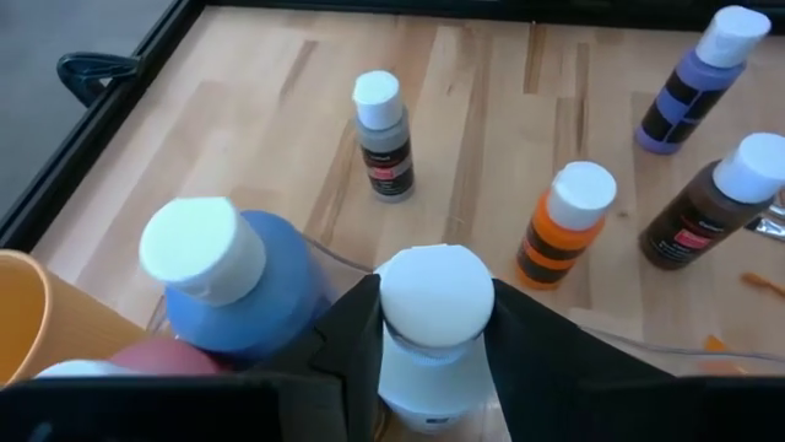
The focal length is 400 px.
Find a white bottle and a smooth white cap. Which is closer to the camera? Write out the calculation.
White bottle: pixel (437, 284), depth ≈ 9.2 cm
Smooth white cap: pixel (377, 98), depth ≈ 21.9 cm
Depths: 9.2 < 21.9
Closer: white bottle
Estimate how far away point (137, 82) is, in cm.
38.3
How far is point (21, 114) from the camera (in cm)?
173.6
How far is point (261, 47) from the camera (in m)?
0.406
